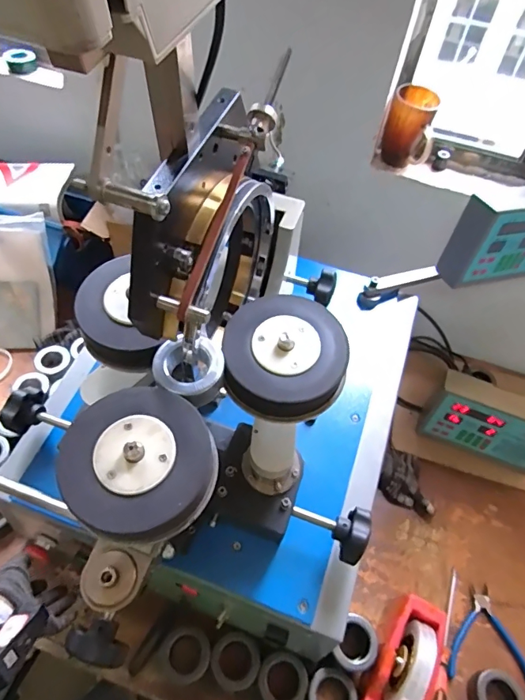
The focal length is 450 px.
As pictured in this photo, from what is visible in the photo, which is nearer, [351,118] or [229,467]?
[229,467]

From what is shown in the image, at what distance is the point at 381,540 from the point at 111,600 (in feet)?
1.657

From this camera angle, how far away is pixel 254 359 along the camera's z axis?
45.6 centimetres

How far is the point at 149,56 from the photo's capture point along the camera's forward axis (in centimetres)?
19.2

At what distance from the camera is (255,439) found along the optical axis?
515 millimetres

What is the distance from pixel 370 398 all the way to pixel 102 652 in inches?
18.46

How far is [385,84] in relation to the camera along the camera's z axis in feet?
2.491

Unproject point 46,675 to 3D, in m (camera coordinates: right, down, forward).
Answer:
(-0.529, 0.795, 1.091)

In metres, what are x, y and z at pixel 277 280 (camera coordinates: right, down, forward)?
(0.022, -0.100, 0.639)

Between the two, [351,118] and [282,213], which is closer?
[282,213]

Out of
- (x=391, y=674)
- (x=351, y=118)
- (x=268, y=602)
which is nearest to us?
(x=268, y=602)

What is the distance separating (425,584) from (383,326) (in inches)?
17.20

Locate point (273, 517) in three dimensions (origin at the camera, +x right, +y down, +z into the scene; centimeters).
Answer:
(1.4, 19.7, 52.7)

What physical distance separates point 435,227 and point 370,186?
0.145 metres

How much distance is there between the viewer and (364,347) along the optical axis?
29.70 inches

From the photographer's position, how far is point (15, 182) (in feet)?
3.105

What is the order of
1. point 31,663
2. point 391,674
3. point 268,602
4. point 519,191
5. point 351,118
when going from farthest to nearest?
point 31,663
point 351,118
point 519,191
point 391,674
point 268,602

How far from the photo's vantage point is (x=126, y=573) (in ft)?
1.442

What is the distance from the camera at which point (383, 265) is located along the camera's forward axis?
2.841ft

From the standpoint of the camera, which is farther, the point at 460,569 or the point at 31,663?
the point at 31,663

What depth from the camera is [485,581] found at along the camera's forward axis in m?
0.752

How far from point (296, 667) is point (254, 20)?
1000mm

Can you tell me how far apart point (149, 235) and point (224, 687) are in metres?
0.595
